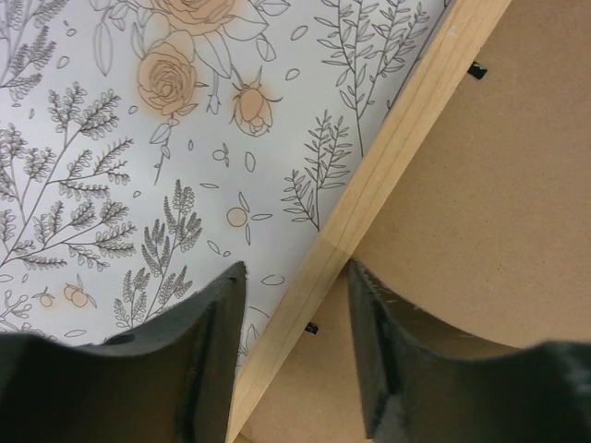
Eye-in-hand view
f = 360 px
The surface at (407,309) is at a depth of 9.2 centimetres.
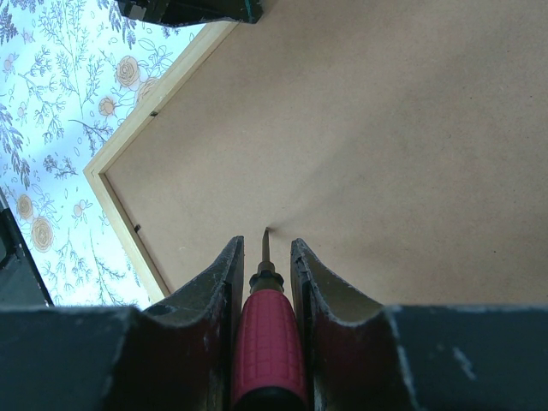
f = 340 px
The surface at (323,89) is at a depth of 21.7 centimetres.
